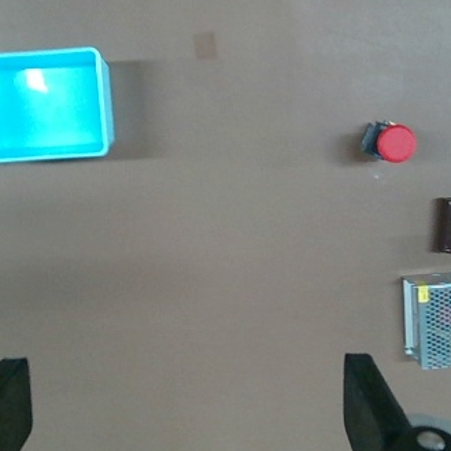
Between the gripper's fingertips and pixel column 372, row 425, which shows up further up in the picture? the gripper's fingertips
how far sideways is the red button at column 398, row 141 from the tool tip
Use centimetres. 18.3 to the right
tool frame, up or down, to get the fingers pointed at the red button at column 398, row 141 up
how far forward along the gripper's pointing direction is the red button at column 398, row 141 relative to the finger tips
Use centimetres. 37.0
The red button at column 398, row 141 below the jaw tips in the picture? no
